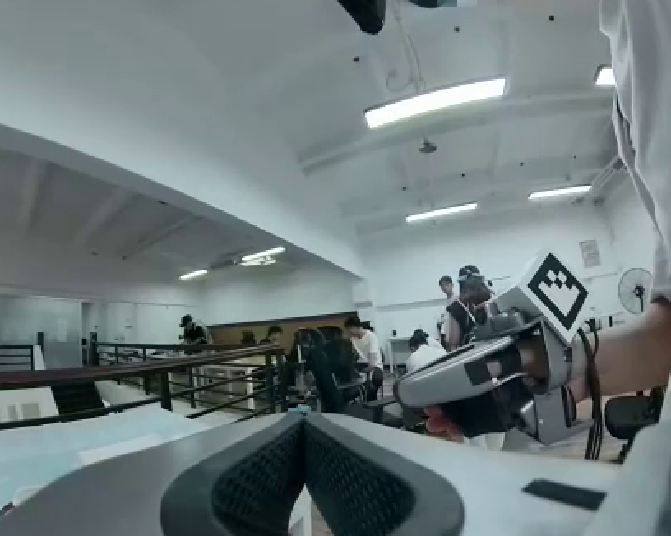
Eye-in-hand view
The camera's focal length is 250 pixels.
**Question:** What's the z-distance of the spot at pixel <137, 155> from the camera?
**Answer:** It's about 1272 millimetres away.

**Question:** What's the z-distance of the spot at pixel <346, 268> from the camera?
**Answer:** It's about 4655 millimetres away.

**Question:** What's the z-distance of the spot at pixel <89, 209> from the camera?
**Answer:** It's about 3426 millimetres away.

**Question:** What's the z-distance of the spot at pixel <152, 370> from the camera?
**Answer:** It's about 1154 millimetres away.

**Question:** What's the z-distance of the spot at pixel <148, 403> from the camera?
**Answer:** It's about 1111 millimetres away.

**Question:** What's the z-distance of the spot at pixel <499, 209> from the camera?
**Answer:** It's about 4778 millimetres away.

